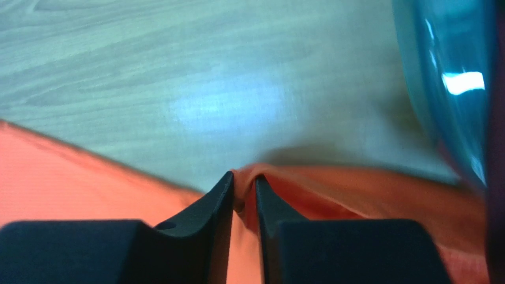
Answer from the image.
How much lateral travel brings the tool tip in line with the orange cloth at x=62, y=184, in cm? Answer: The left-right offset of the orange cloth with respect to the end effector is 18.6 cm to the left.
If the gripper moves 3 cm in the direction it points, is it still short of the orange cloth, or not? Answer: Yes
